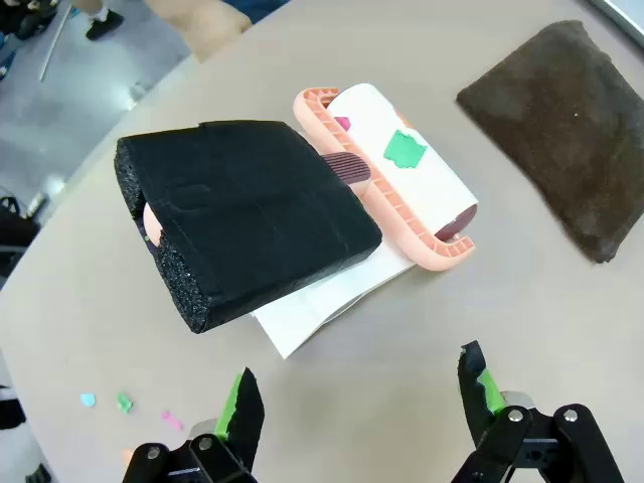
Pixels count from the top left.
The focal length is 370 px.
[INFO] distance from the surface at (304,311) to the surface at (470,149): 16 centimetres
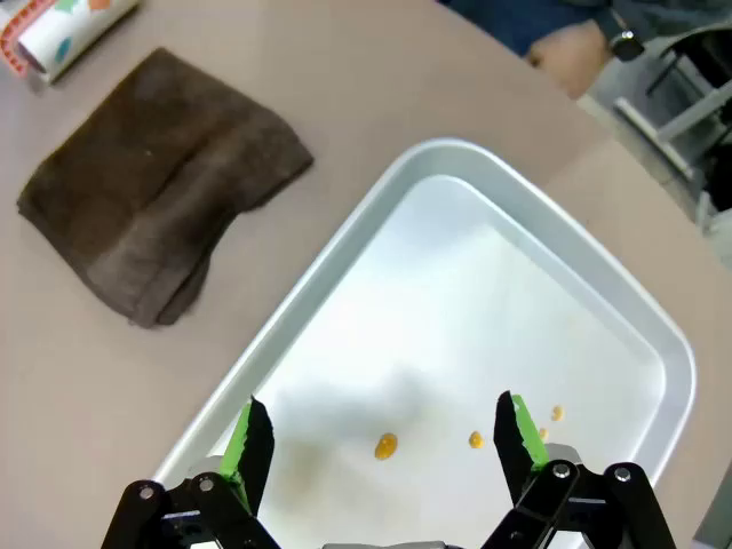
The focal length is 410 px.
[INFO] distance from the surface at (380,364) to the surface at (240,49): 25 centimetres
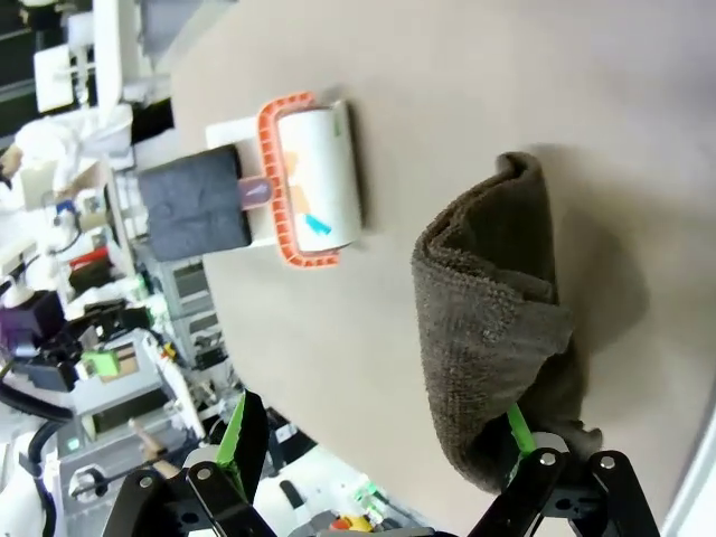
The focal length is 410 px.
[INFO] distance from the surface at (675,172) to the surface at (668,303): 7 centimetres
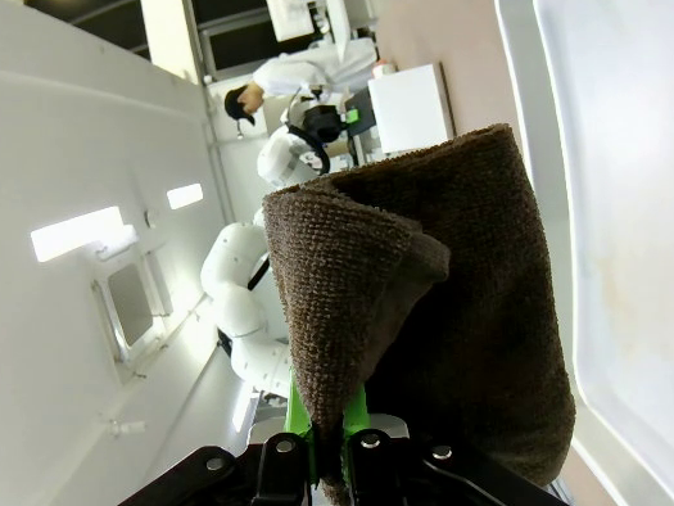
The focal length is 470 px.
[INFO] distance from the surface at (3,308) to the surface at (582,444): 230 centimetres
